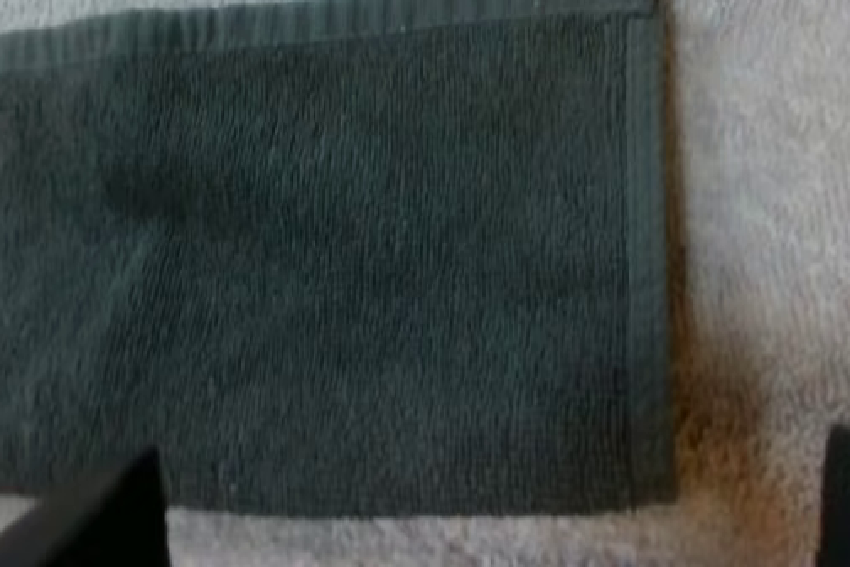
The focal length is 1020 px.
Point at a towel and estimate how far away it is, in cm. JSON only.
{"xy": [328, 247], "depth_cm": 29.4}
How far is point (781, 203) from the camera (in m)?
0.253
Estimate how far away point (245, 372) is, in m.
0.294
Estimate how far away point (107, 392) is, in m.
0.310
